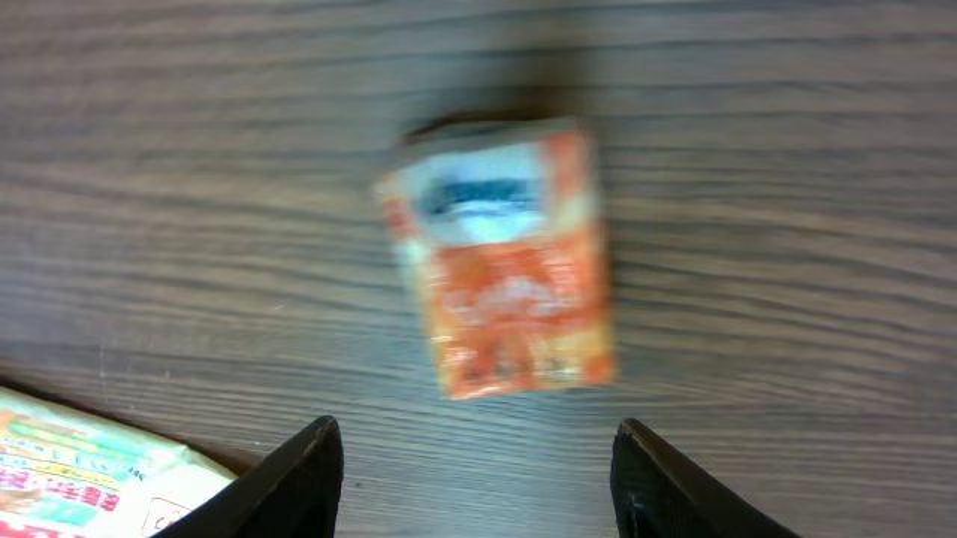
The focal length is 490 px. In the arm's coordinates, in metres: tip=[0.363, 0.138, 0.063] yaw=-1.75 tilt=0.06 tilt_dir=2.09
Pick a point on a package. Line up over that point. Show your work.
Package: pixel (486, 189)
Where the gripper would land: (481, 338)
Offset right in the picture ≈ 0.001 m
Offset up in the picture ≈ 0.040 m
Picture right, in the arm's axes = (cos(yaw), sin(yaw)) = (cos(-1.75), sin(-1.75)) = (-0.178, -0.984)
Picture up, in the arm's axes = (-sin(yaw), cos(yaw)) = (0.984, -0.178)
Move = offset right × picture right + offset up × picture up = 0.001 × (-0.178, -0.984) + 0.040 × (0.984, -0.178) = (0.039, -0.008) m
Target = tip + move = (0.363, 0.138) + (0.039, -0.008) = (0.402, 0.130) m
Length of the move = √(0.039² + (-0.008)²) = 0.040 m
Lined up to begin with (within 0.02 m)? 0.040 ≥ 0.02, so no
